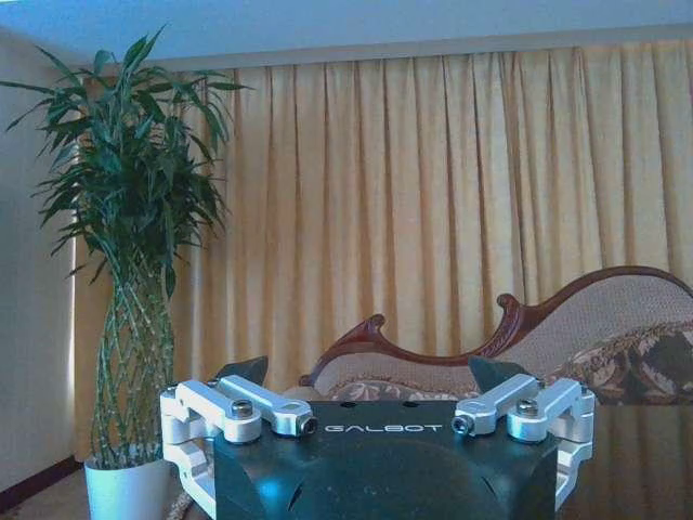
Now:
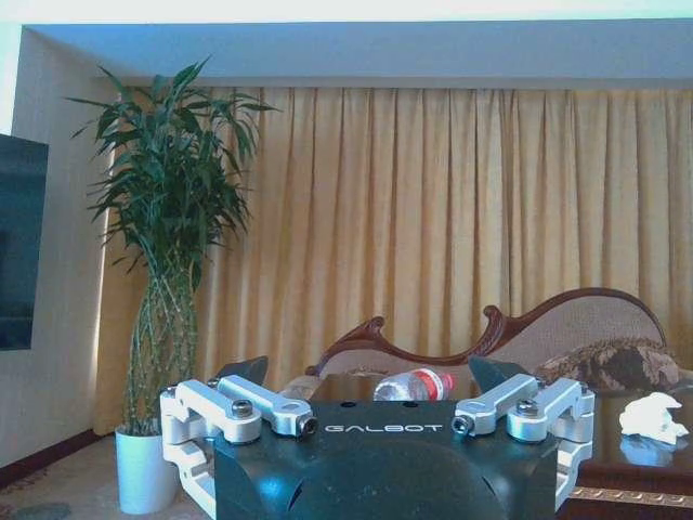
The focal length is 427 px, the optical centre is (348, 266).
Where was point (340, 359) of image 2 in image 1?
[337, 364]
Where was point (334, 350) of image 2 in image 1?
[330, 354]
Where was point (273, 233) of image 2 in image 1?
[257, 228]
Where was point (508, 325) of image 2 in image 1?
[526, 315]
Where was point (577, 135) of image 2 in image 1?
[589, 98]
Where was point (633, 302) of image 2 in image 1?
[670, 280]
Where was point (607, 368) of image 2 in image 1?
[650, 360]
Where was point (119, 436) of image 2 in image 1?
[88, 470]
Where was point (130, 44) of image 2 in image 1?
[78, 24]
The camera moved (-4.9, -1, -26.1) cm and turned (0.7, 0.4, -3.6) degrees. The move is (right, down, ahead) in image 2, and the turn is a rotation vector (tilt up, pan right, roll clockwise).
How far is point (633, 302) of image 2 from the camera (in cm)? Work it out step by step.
Match in image 1: (670, 280)
Lens distortion: small
With the camera's turn undone = (670, 280) rotated by (-0.7, -0.4, 3.6) degrees = (664, 305)
Parallax in x = 664 - 633 = 31 px
Pixels from centre = 664 - 348 = 316 px
Depth = (focal length * move right - pixels from centre * move ahead) / parallax = (427 * (-4.9) - 316 * (-26.1)) / 31 = (-2092.3 - (-8247.6)) / 31 = 6155.3 / 31 = 198.6 cm
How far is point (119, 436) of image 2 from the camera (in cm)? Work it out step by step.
Match in image 1: (88, 470)
Lens distortion: small
With the camera's turn undone = (88, 470) rotated by (-0.7, -0.4, 3.6) degrees = (70, 460)
Parallax in x = 70 - 119 = -49 px
Pixels from centre = 70 - 348 = -278 px
Depth = (focal length * move right - pixels from centre * move ahead) / parallax = (427 * (-4.9) - (-278) * (-26.1)) / (-49) = (-2092.3 - 7255.8) / (-49) = -9348.1 / (-49) = 190.8 cm
